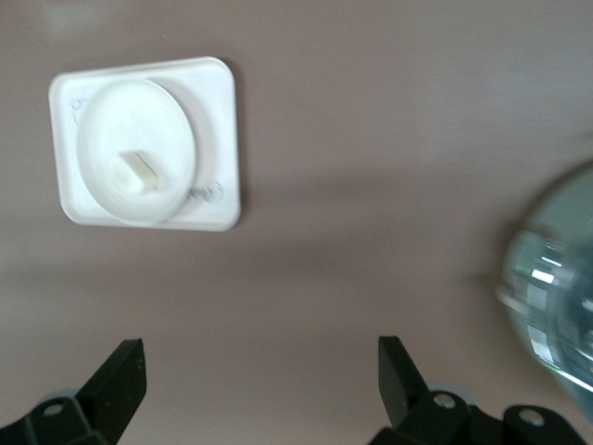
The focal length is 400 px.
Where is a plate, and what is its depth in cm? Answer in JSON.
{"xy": [153, 122], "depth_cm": 54.6}
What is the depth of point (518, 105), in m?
0.398
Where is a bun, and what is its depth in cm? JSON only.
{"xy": [137, 170], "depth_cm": 53.9}
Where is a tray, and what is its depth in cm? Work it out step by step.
Location: (219, 137)
Edge pixels: (140, 64), (149, 228)
Size in pixels = sqrt((149 - 140)^2 + (228 - 64)^2) = 164 px
Real size ≈ 22.8 cm
Distance from the camera = focal length * real size / size in pixels = 400 * 22.8 / 164 = 55.6 cm
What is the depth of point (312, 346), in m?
0.517
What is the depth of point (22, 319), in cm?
70.4
